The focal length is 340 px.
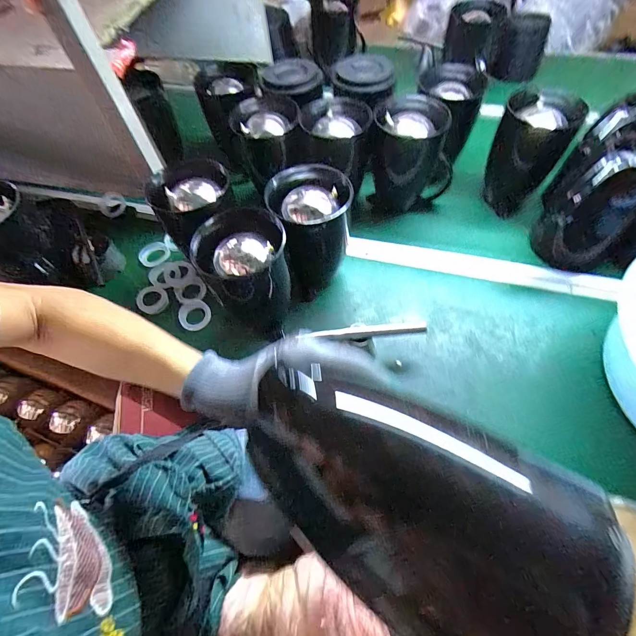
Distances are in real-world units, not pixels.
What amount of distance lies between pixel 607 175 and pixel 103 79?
0.734 meters

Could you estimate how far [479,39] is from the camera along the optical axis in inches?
32.60

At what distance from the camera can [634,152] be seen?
50.4 cm

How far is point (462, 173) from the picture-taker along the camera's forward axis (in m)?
0.742

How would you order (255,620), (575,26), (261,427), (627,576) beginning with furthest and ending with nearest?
1. (575,26)
2. (255,620)
3. (261,427)
4. (627,576)

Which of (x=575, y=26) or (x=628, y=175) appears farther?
(x=575, y=26)

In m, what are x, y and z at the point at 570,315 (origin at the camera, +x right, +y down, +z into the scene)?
(0.425, -0.004, 0.575)

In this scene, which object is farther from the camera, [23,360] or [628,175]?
[23,360]

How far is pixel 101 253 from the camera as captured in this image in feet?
2.190

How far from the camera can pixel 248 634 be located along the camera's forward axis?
0.337m

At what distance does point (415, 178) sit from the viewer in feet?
2.301

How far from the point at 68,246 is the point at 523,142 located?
88.0cm

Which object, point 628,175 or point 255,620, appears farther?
point 628,175

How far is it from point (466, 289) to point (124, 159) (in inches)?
27.23

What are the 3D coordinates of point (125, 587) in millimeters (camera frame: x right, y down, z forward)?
(-156, 219, 277)

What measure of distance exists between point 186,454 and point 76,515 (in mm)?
157

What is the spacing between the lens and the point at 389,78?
0.691 m

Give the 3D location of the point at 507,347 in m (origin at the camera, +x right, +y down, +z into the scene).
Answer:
(0.314, 0.048, 0.565)

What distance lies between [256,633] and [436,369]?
40.2 cm

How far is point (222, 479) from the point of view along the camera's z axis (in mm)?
393

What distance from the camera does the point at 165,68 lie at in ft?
3.591

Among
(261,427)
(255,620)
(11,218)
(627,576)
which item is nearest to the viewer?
(627,576)

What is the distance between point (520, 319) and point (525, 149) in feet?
1.098
